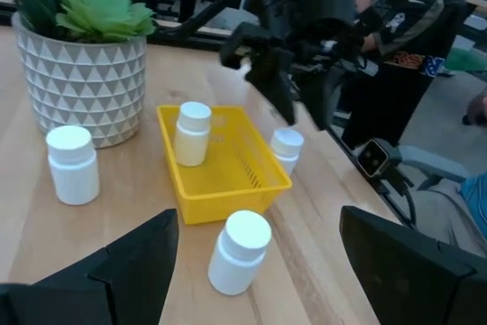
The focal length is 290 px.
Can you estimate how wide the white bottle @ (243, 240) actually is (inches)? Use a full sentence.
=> Side to side, the width of the white bottle @ (243, 240) is about 1.5 in.
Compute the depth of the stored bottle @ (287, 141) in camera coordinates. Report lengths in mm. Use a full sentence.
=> Relative to the camera, the stored bottle @ (287, 141) sits at a depth of 329 mm.
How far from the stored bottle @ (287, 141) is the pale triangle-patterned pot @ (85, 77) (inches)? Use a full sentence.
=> The vector from the pale triangle-patterned pot @ (85, 77) to the stored bottle @ (287, 141) has a length of 8.8 in.
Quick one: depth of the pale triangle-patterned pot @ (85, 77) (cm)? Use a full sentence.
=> Relative to the camera, the pale triangle-patterned pot @ (85, 77) sits at a depth of 29.3 cm.
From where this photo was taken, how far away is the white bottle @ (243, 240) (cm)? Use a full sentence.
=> Along the camera's viewing axis, the white bottle @ (243, 240) is 21.5 cm out.
